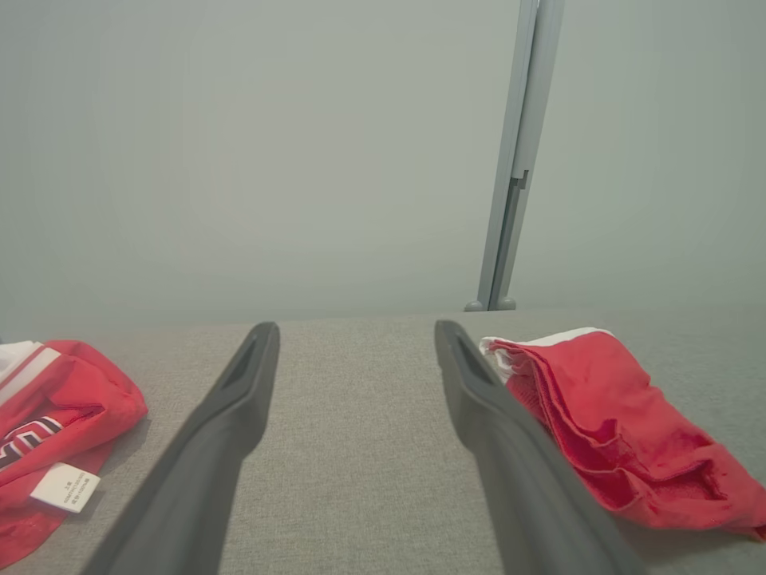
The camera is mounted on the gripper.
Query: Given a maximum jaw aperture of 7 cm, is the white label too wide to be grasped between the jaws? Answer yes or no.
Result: No.
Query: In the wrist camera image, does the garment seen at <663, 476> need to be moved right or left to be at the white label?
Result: Left.
